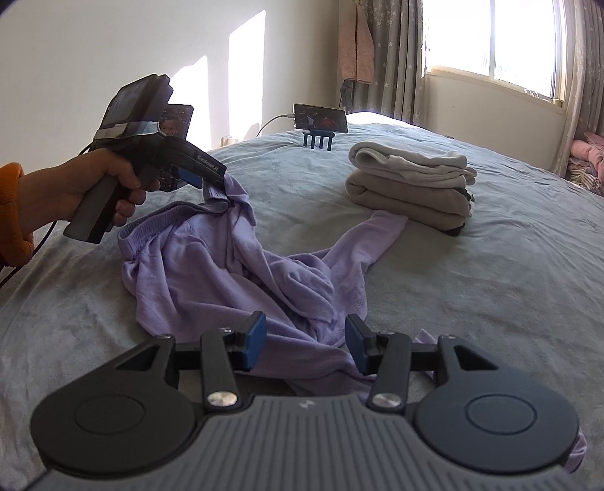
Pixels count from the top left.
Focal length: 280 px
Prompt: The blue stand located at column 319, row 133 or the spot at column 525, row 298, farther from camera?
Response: the blue stand located at column 319, row 133

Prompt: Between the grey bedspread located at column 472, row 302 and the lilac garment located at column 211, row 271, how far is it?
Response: 25.2 centimetres

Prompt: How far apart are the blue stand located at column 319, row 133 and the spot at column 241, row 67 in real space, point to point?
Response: 104.8 centimetres

